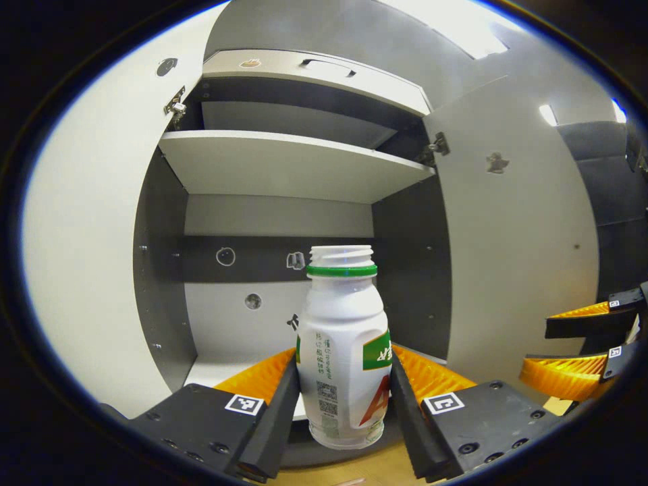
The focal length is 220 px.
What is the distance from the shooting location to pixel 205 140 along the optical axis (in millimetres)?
246

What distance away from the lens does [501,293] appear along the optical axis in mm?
235

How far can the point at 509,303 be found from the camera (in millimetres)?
219

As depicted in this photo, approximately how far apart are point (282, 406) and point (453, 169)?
42.9 centimetres

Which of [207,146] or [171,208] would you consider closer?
[207,146]

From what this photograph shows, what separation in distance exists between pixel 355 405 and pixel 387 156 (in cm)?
38.2

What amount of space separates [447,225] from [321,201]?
321 millimetres

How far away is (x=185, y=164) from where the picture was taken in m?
0.30

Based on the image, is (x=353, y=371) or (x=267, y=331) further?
(x=267, y=331)

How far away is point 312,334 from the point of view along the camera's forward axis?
98 millimetres

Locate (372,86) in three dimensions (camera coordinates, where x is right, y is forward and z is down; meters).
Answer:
(0.091, 0.331, -0.376)

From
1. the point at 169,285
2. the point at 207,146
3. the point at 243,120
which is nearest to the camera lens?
the point at 207,146

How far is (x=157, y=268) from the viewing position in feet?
0.85

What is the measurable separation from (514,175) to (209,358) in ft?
2.36

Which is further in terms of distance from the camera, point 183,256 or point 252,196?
point 252,196

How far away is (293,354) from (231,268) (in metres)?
0.37

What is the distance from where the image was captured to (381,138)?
50.3 centimetres

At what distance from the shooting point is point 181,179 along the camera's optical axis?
34.8 centimetres

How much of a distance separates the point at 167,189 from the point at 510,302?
586 mm

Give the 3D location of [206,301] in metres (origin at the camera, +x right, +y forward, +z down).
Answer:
(-0.266, 0.419, 0.146)

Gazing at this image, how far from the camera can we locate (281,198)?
518mm

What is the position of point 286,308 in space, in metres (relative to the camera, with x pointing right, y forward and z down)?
(-0.090, 0.481, 0.173)

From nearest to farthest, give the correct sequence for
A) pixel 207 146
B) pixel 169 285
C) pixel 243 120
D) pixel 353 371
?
1. pixel 353 371
2. pixel 207 146
3. pixel 169 285
4. pixel 243 120
